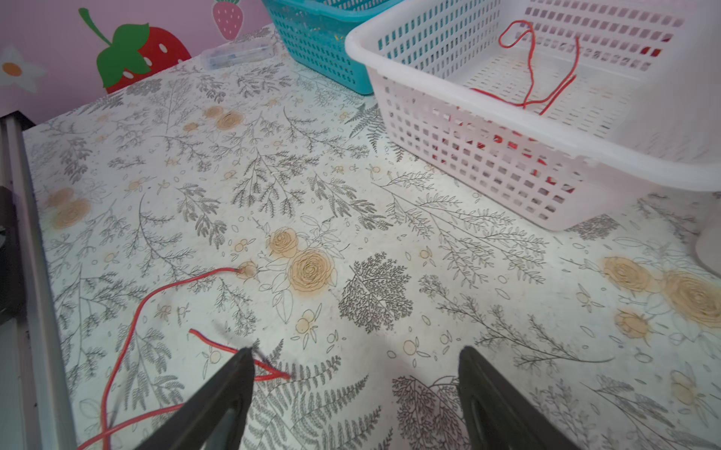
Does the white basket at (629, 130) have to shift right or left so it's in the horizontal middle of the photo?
left
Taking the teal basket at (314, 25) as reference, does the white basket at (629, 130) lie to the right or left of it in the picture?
right
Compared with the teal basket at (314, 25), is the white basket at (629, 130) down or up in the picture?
down
